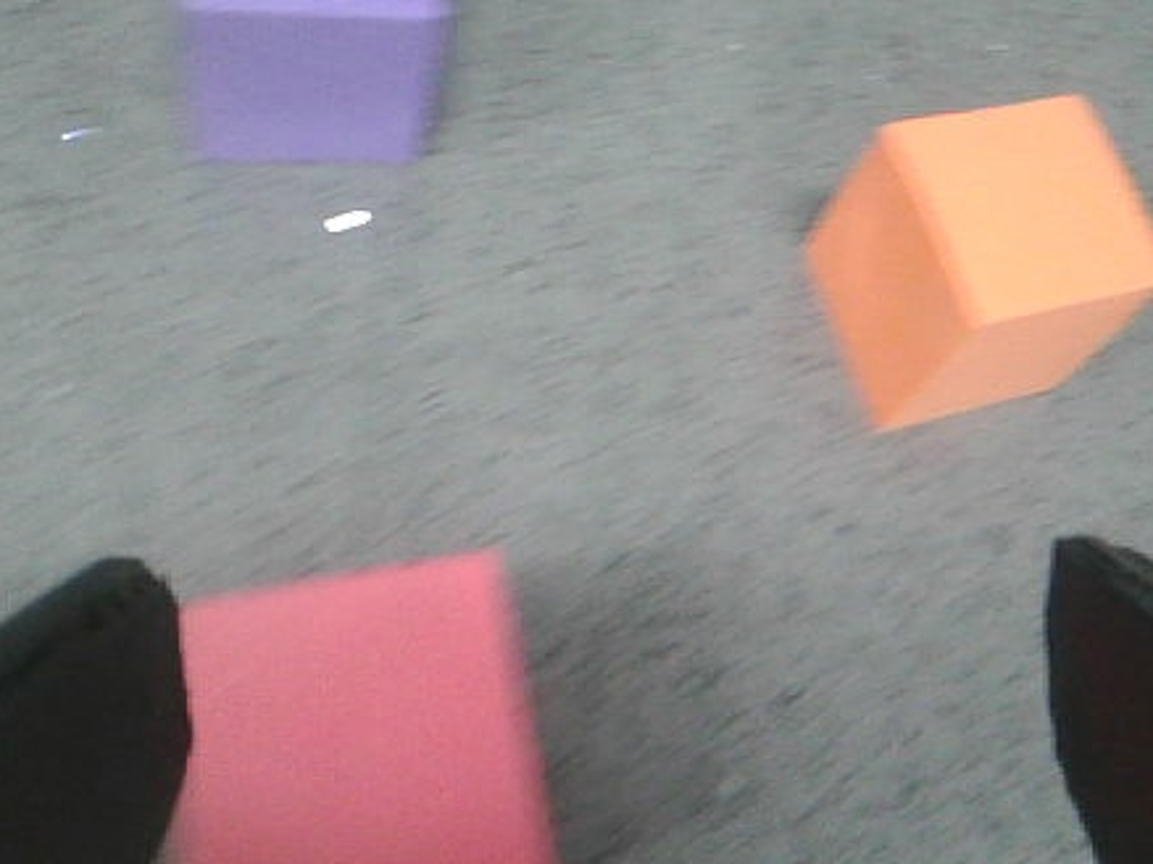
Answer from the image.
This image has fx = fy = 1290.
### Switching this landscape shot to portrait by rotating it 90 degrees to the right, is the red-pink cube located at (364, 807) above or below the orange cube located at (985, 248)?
above

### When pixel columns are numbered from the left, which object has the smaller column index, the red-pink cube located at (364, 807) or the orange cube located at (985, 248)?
the red-pink cube

